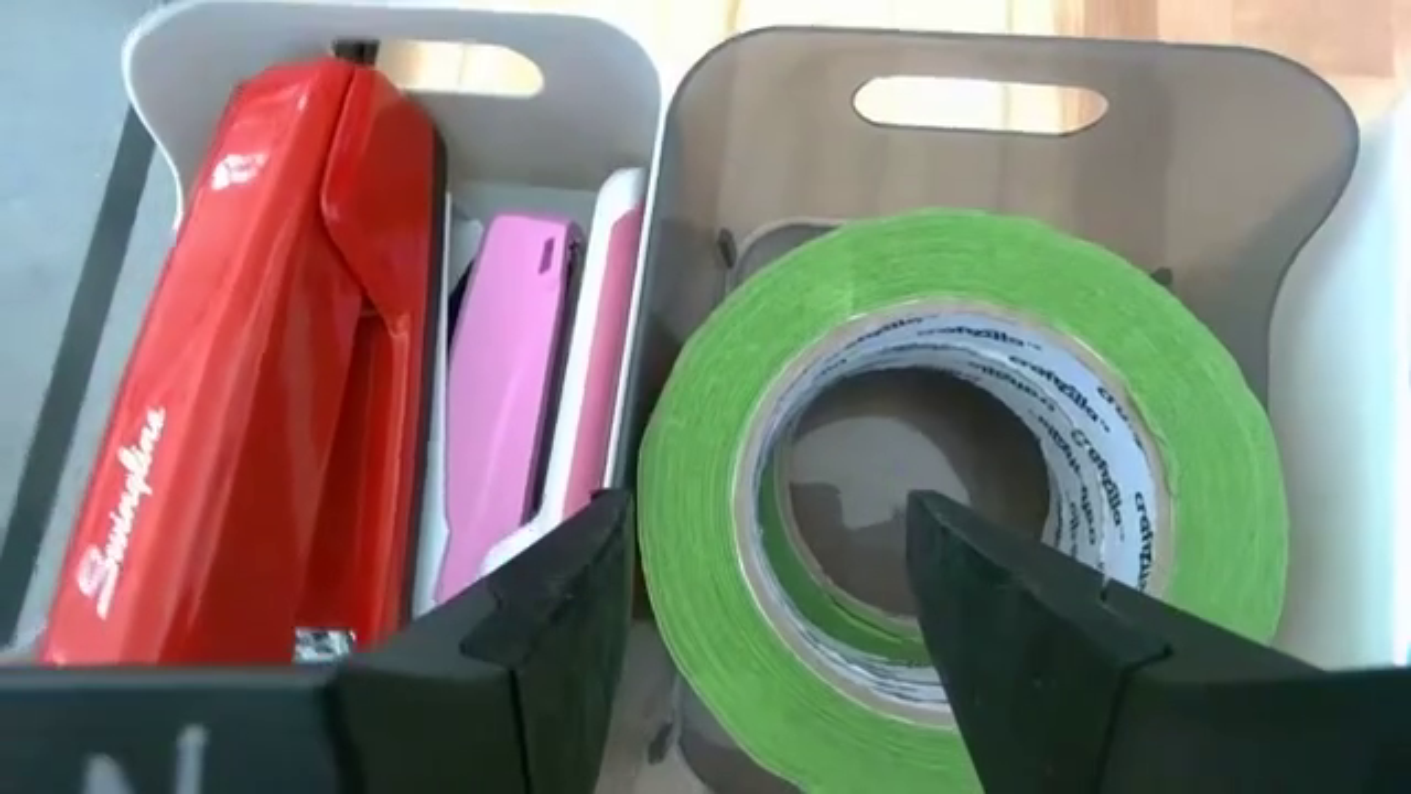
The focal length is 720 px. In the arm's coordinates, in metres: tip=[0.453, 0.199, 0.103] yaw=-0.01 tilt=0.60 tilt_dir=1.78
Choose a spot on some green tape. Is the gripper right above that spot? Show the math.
Green tape: pixel (982, 274)
Spot straight below the gripper: (792, 546)
Offset right in the image ≈ 0.039 m
Offset up in the image ≈ 0.050 m
Image right, in the arm's axes = (cos(yaw), sin(yaw)) = (cos(-0.01), sin(-0.01)) = (1.000, -0.010)
Image up, in the arm's axes = (-sin(yaw), cos(yaw)) = (0.010, 1.000)
Move = offset right × image right + offset up × image up = 0.039 × (1.000, -0.010) + 0.050 × (0.010, 1.000) = (0.040, 0.050) m
Goal = tip + move = (0.453, 0.199) + (0.040, 0.050) = (0.493, 0.249) m
Distance to move = √(0.040² + 0.050²) = 0.064 m
Lined up (within 0.02 m)? 0.064 ≥ 0.02, so no
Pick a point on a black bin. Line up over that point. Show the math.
Black bin: pixel (1235, 100)
Spot straight below the gripper: (792, 546)
Offset right in the image ≈ 0.097 m
Offset up in the image ≈ 0.091 m
Image right, in the arm's axes = (cos(yaw), sin(yaw)) = (cos(-0.01), sin(-0.01)) = (1.000, -0.010)
Image up, in the arm's axes = (-sin(yaw), cos(yaw)) = (0.010, 1.000)
Move = offset right × image right + offset up × image up = 0.097 × (1.000, -0.010) + 0.091 × (0.010, 1.000) = (0.098, 0.090) m
Goal = tip + move = (0.453, 0.199) + (0.098, 0.090) = (0.551, 0.289) m
Distance to move = √(0.098² + 0.090²) = 0.133 m
Lined up before the move (within 0.02 m)? 0.133 ≥ 0.02, so no
